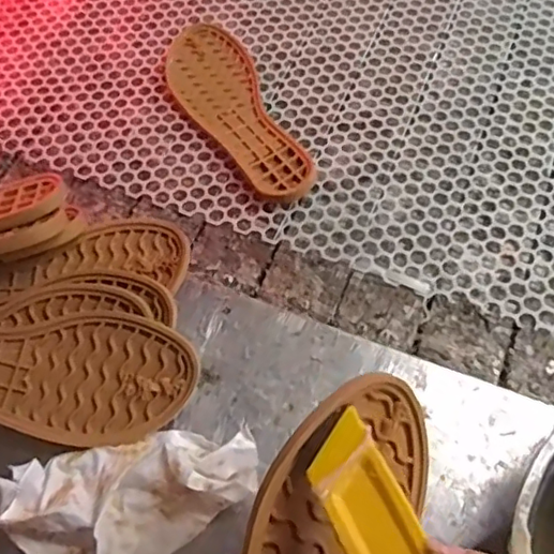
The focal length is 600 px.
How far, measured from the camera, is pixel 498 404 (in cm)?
41.1

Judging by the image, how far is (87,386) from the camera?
0.40 m

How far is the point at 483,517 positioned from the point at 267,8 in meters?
0.52

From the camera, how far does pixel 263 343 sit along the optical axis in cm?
43.8

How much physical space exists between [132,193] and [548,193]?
0.36 metres

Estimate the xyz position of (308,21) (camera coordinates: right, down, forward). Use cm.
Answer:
(3.3, -26.8, 61.6)

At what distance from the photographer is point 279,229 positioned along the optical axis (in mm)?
506

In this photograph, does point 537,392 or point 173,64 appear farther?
point 173,64

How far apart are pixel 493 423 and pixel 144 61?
1.517 ft

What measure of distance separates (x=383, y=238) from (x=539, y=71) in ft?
0.82

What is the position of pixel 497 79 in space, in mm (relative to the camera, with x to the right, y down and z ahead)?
(213, -191, 570)

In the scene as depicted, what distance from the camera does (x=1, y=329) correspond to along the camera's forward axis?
1.354ft

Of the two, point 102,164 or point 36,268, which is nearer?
point 36,268

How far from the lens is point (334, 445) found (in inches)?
10.73

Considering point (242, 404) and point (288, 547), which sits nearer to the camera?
point (288, 547)

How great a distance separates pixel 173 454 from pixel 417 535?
167 millimetres

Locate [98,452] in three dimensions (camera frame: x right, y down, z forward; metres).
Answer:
(-0.115, 0.112, 0.395)

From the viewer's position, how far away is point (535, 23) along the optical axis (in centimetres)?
60.2

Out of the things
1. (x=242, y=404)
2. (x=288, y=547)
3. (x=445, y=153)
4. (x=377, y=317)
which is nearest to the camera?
(x=288, y=547)

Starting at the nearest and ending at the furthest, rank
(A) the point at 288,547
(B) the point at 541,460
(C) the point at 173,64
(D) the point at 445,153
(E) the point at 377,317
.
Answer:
(A) the point at 288,547, (B) the point at 541,460, (E) the point at 377,317, (D) the point at 445,153, (C) the point at 173,64

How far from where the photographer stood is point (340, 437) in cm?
27.4

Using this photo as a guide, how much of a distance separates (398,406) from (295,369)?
0.434ft

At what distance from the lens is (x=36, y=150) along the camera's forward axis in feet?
1.81
